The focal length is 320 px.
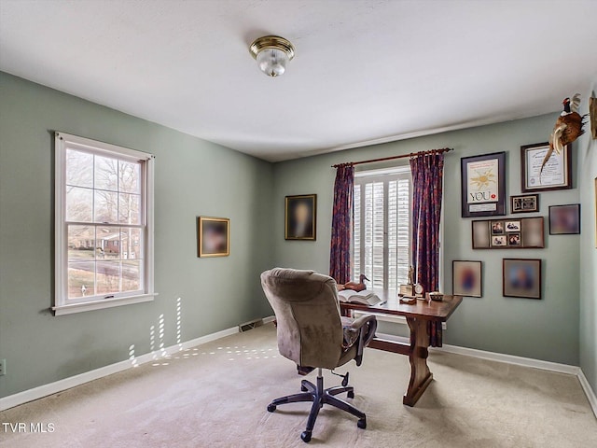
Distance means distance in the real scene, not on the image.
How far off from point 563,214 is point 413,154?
1625 millimetres

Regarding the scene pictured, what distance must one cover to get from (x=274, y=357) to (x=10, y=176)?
291 cm

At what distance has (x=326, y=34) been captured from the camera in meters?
2.04

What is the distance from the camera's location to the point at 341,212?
14.7ft

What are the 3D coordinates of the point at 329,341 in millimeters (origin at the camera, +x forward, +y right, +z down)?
(2131, 207, 775)

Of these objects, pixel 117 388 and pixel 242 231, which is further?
pixel 242 231

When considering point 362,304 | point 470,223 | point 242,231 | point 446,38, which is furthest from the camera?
point 242,231

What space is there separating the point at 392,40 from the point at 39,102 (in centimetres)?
286

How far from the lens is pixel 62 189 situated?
282 cm

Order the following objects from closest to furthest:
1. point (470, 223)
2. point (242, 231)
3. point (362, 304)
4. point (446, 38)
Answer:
point (446, 38) → point (362, 304) → point (470, 223) → point (242, 231)

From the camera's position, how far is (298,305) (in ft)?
6.97

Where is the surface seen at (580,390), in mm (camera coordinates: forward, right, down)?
(2766, 2423, 1430)

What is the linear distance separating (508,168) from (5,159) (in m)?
4.64

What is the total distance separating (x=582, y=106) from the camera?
9.59ft

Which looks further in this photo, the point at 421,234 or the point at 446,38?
the point at 421,234

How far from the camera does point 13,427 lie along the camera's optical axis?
2.22 metres

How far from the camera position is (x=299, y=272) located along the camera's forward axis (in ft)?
6.73

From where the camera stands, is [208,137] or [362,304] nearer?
[362,304]

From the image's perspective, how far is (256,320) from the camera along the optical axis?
490cm

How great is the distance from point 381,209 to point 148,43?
10.4 ft

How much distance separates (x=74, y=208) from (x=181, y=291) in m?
1.48

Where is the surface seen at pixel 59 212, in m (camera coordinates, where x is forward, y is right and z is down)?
(2.79, -2.07, -0.10)

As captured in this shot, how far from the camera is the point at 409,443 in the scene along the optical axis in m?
2.06
